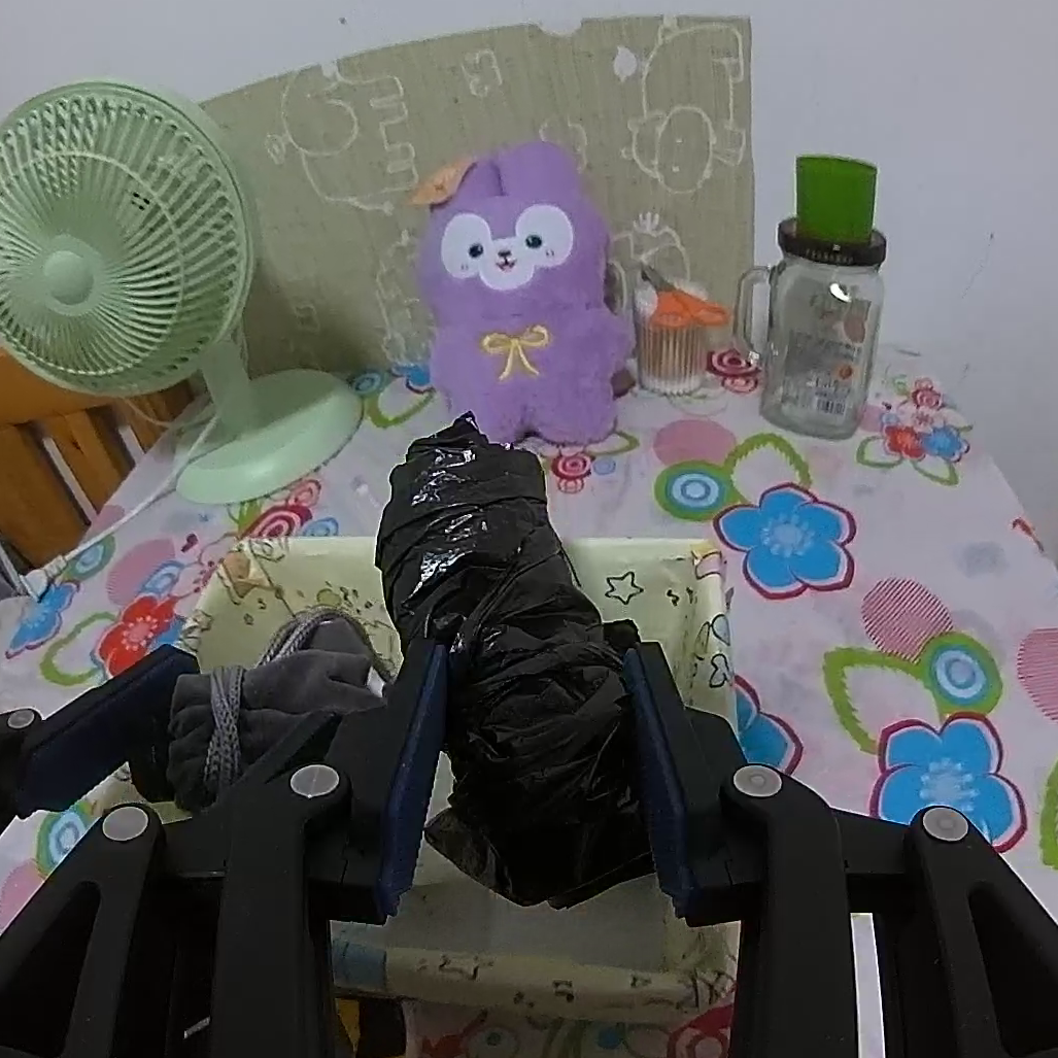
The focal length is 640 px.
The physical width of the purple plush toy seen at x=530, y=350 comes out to 5 inches.
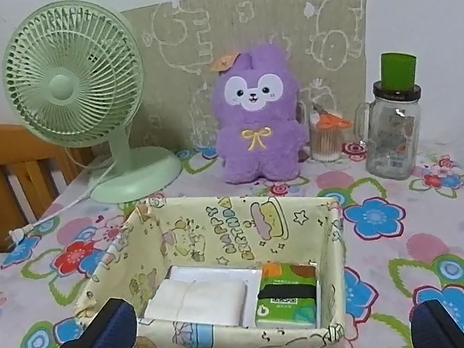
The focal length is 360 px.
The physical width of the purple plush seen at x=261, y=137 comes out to 5 inches.
